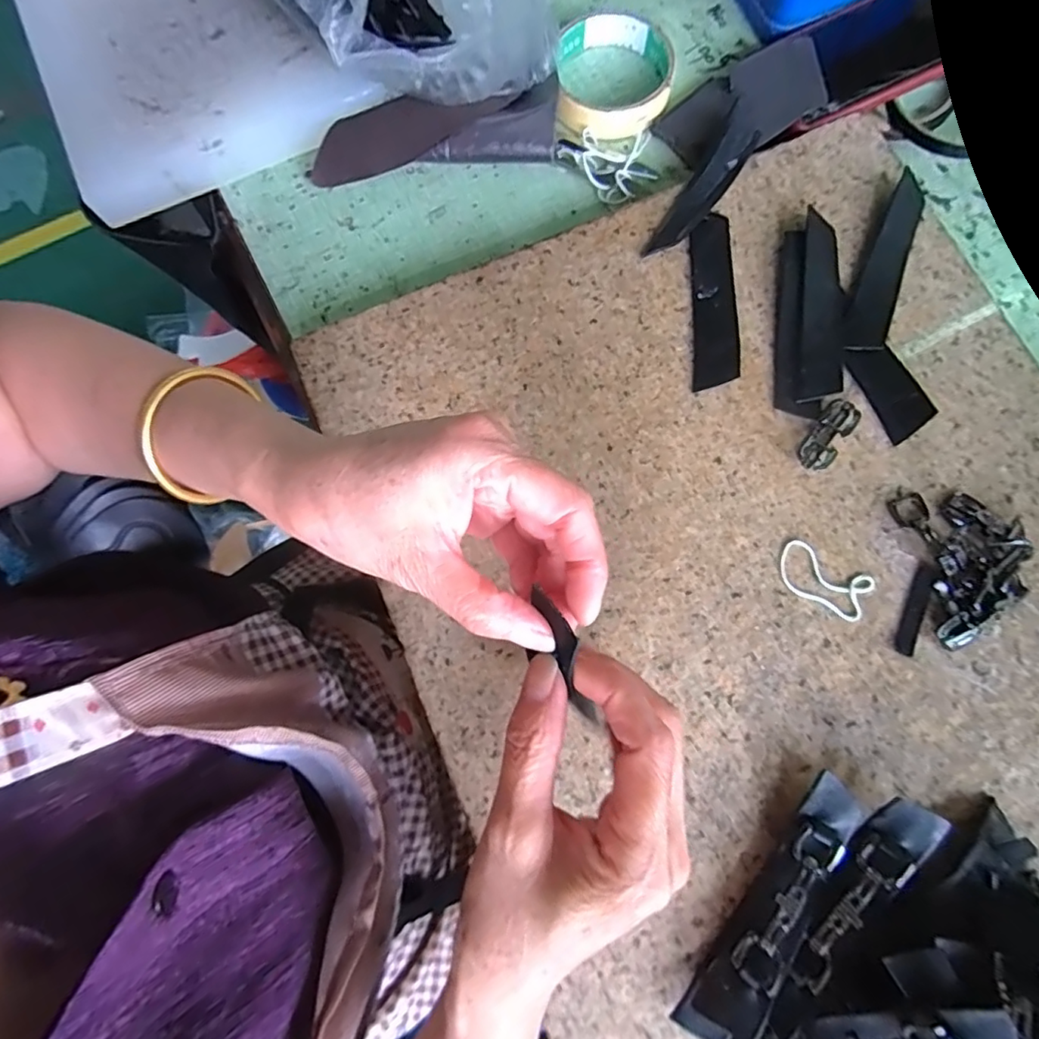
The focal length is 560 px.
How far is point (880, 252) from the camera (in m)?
0.320
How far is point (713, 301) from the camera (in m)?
0.322
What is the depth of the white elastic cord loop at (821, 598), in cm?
29.4
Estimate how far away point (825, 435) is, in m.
0.304
